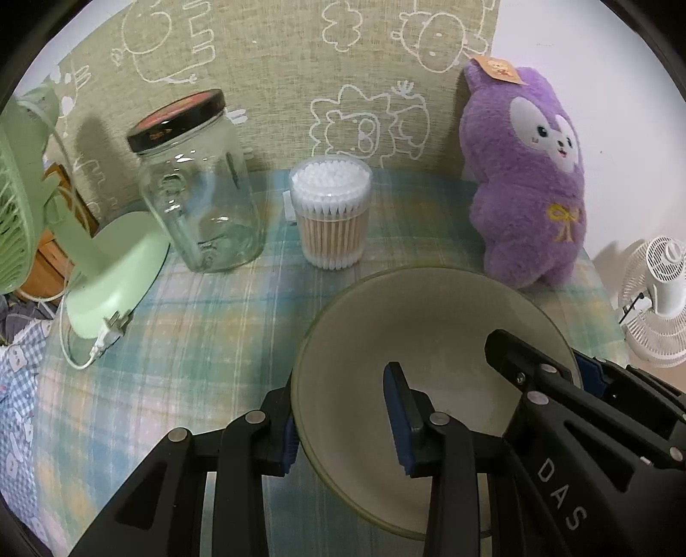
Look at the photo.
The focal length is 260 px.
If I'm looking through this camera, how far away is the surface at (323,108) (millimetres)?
Approx. 210 millimetres.
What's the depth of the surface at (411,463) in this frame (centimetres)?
Approx. 6.2 centimetres.
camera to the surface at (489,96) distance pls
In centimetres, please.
Approx. 14.1 centimetres.
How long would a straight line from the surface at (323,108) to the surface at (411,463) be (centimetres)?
Approx. 28.0 centimetres.
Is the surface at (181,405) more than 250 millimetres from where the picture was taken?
No.
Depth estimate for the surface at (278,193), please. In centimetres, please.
Approx. 25.9 centimetres.
